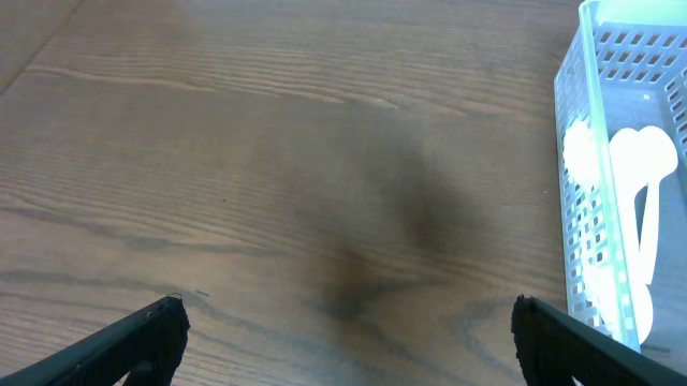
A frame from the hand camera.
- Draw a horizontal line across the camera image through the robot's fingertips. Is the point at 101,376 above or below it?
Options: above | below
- below
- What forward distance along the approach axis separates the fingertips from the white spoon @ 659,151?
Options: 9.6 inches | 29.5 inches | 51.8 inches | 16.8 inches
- 9.6 inches
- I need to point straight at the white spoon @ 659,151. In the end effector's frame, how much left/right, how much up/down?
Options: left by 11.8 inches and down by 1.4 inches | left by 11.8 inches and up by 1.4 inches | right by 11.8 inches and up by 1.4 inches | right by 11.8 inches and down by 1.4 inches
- right by 11.8 inches and down by 1.4 inches
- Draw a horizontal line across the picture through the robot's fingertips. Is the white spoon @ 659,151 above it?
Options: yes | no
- yes
